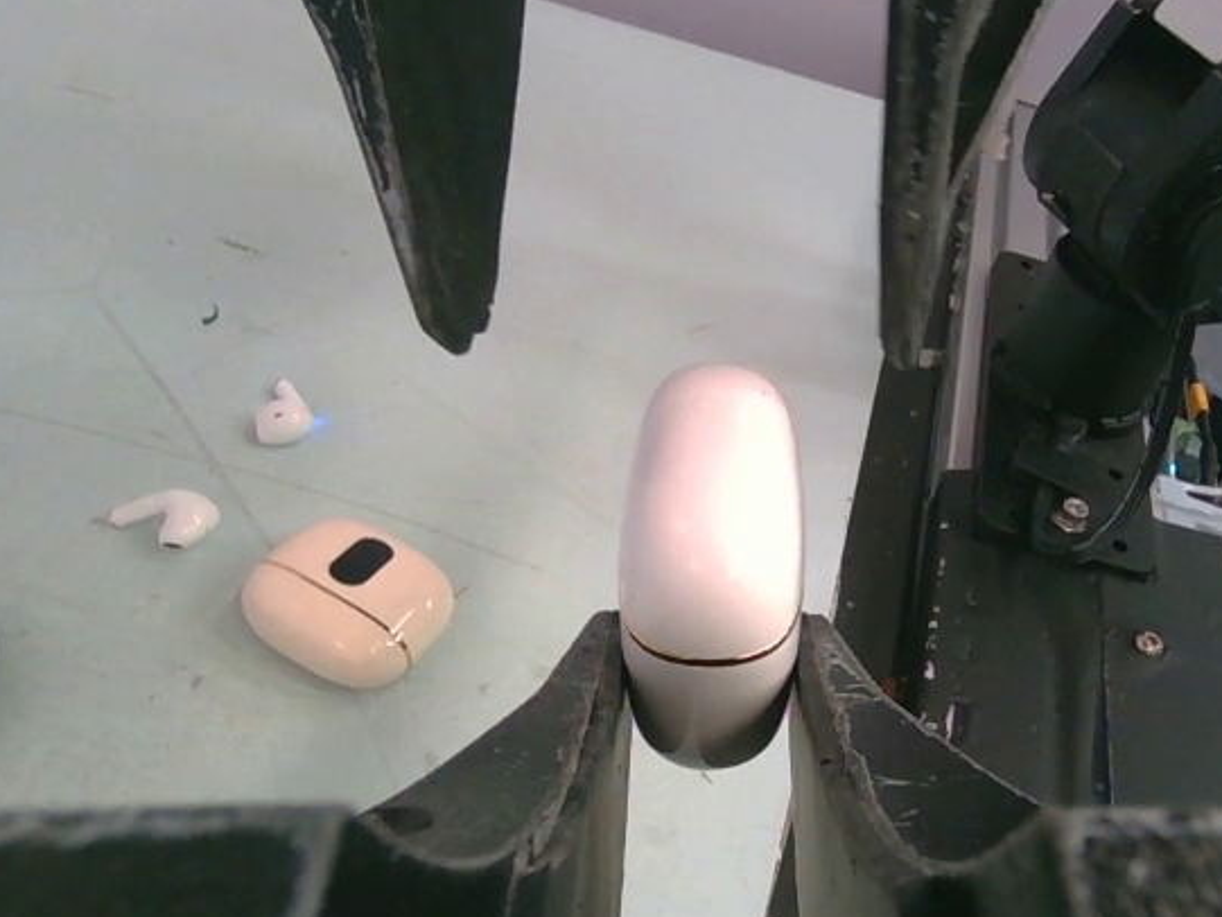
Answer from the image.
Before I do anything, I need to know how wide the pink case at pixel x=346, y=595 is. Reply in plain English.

Around 5.1 cm across.

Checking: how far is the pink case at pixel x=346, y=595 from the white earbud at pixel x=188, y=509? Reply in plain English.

My estimate is 6.6 cm.

